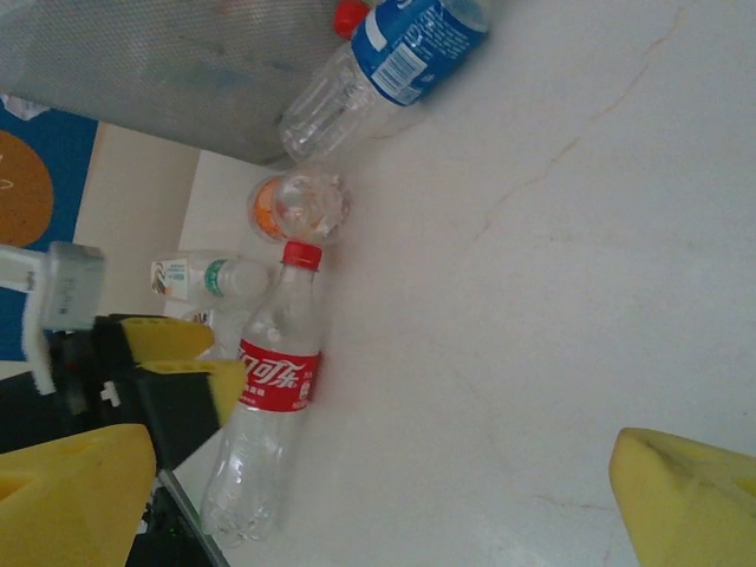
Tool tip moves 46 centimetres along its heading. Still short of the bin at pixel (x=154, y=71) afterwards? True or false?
False.
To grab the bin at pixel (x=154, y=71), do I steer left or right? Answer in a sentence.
For the bin at pixel (x=154, y=71), it's left.
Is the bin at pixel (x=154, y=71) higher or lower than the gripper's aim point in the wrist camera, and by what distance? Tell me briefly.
6.0 centimetres up relative to the gripper axis.
